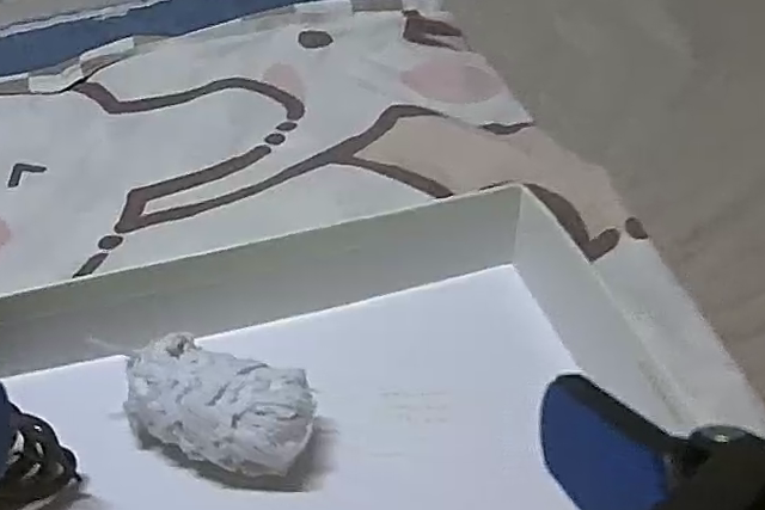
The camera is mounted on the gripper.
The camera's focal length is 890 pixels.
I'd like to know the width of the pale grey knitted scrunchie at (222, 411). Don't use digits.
Five centimetres
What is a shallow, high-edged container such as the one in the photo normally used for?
Holding or storing items
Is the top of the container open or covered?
Open
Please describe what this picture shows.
A crumpled, pale grey fabric-like bundle lies in a shallow white box on a cloth printed with brown outlines and pink patches, with a dark coiled item at the left edge and a blue and black gripper finger at the lower right.
